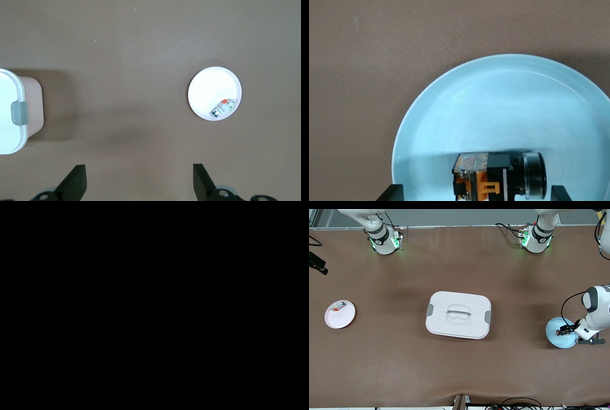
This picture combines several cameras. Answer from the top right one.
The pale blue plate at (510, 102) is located 3 inches from the end effector's fingertips.
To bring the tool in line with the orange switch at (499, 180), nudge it right.
